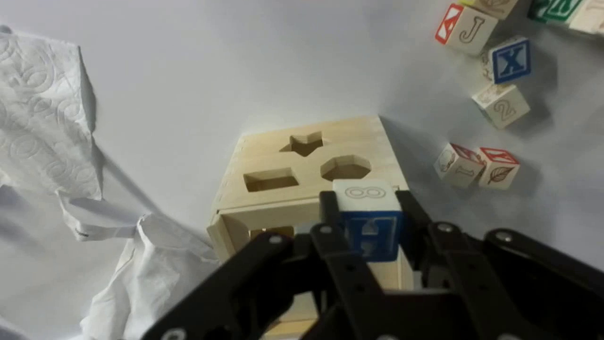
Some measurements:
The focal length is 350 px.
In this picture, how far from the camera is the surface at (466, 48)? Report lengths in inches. 11.0 in
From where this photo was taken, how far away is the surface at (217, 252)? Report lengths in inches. 9.8 in
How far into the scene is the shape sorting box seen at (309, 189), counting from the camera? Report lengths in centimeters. 24.9 cm
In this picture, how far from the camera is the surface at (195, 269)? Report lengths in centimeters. 42.6 cm
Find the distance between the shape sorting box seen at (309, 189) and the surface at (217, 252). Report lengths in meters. 0.080 m
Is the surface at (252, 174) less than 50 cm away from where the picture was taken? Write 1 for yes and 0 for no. 1
